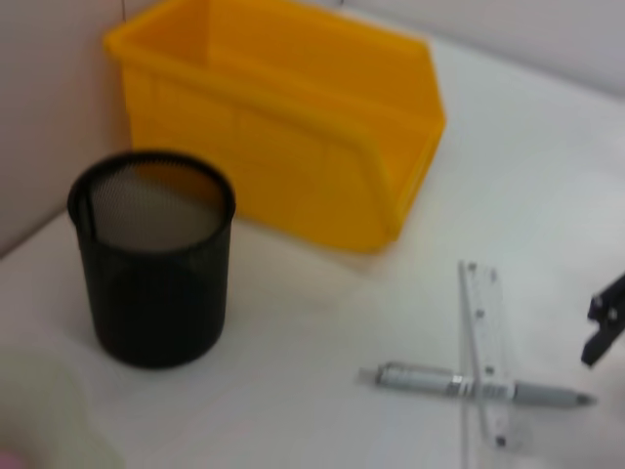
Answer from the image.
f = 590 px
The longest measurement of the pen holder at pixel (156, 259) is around 13 cm.
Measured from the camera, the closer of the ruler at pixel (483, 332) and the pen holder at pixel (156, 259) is the pen holder.
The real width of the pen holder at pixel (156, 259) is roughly 7 cm.
